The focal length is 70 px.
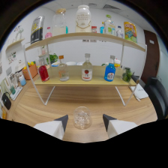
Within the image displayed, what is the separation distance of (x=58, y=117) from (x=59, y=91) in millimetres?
203

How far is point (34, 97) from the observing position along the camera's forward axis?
368 mm

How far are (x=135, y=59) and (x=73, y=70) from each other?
267.1cm

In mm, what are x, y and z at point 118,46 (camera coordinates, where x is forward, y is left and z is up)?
(1614, -1122, 1237)

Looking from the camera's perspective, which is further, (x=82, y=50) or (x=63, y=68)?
(x=82, y=50)

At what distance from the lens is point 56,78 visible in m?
0.27

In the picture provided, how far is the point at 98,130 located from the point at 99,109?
11.8 cm

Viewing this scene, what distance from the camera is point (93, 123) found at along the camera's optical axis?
10.11 inches

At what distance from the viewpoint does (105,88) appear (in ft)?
1.50

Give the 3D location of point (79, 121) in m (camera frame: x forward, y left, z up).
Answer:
(0.213, 0.015, -0.137)

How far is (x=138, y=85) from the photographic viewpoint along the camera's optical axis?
0.45 m

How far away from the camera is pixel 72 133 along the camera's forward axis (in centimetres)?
21.4

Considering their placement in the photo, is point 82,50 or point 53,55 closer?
point 53,55

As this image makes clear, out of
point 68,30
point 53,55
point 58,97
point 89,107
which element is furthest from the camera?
point 68,30

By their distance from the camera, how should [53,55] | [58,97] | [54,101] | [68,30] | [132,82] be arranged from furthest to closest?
[68,30] > [53,55] > [58,97] > [54,101] > [132,82]

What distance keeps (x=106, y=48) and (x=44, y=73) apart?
2006 mm

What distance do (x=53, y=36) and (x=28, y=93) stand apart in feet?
1.67

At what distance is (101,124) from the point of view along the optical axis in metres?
0.25

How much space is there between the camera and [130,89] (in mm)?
443

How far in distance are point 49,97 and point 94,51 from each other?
1.87 meters

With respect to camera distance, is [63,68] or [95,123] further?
[95,123]

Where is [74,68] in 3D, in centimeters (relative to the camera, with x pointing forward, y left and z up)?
(35.1, 5.2, 8.7)

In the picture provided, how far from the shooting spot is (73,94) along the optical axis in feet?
1.36
